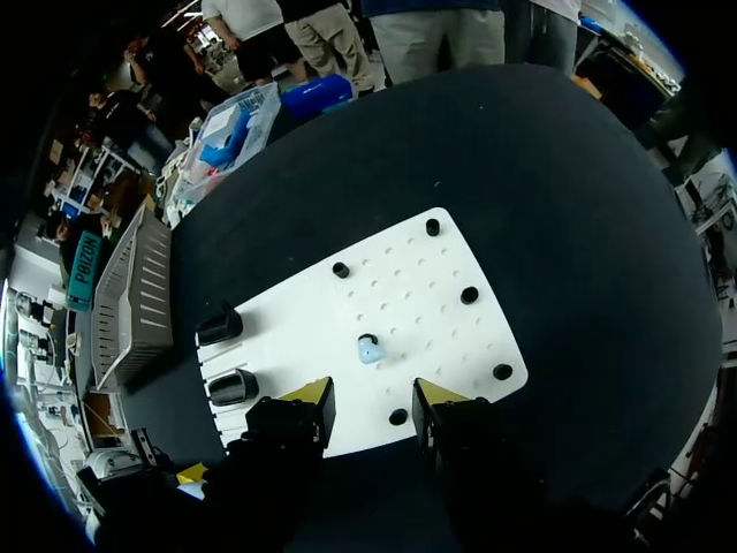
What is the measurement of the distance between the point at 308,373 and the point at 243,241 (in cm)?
17.2

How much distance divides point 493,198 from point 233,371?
30.1cm

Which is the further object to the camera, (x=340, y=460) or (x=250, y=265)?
(x=250, y=265)

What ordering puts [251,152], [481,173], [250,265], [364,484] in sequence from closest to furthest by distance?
[364,484] < [481,173] < [250,265] < [251,152]

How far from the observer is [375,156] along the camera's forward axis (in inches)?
9.23

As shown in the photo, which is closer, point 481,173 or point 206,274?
point 481,173

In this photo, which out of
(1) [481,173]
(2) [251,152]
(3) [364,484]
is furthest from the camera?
(2) [251,152]

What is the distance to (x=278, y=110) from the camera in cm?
51.6

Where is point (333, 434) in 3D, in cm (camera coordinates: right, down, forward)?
(-3.2, 11.7, 16.9)

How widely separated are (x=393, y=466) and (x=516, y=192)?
0.865ft

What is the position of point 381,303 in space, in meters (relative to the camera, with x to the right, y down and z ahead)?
(0.006, 0.011, 0.185)

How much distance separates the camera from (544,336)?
0.508 feet

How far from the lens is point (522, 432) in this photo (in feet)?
0.460

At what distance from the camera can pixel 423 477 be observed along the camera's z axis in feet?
0.491

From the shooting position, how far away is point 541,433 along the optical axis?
0.135 metres

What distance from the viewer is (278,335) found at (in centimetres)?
19.9

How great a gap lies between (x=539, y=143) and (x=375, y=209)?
0.212m

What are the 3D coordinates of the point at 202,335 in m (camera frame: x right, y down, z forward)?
(-0.166, 0.045, 0.190)

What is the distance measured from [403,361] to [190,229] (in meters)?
0.366

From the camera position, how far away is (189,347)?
0.239 m

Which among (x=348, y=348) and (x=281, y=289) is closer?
(x=348, y=348)

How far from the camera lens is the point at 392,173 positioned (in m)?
0.223

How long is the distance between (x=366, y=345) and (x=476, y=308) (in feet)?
0.277
